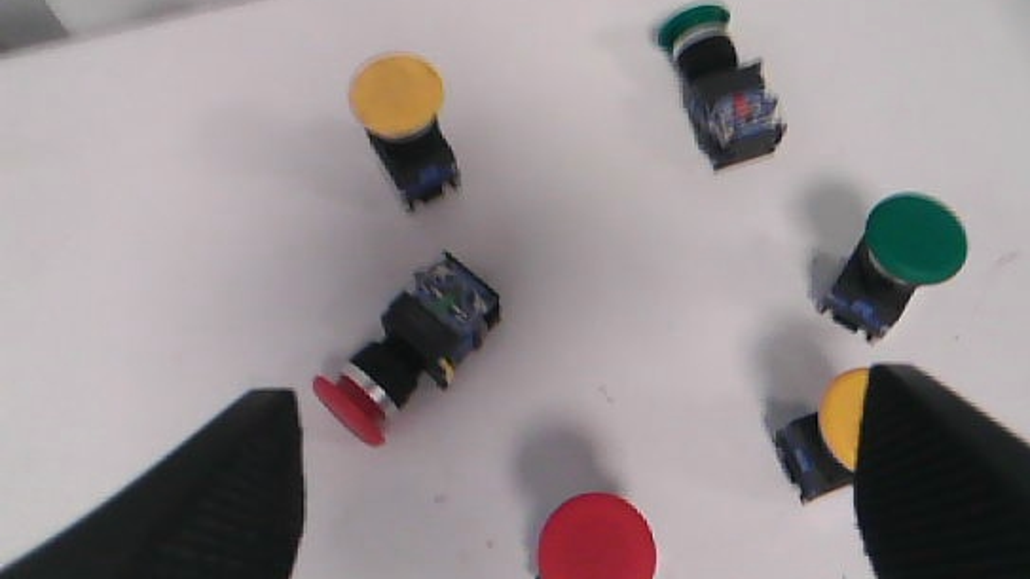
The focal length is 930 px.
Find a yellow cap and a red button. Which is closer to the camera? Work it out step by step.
Yellow cap: at (399, 86), depth ≈ 38.0 cm
Red button: at (596, 560), depth ≈ 30.4 cm
Comparison: 30.4 < 38.0
Answer: red button
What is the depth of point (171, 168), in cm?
44.6
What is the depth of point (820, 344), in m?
0.419
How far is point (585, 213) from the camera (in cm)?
44.3
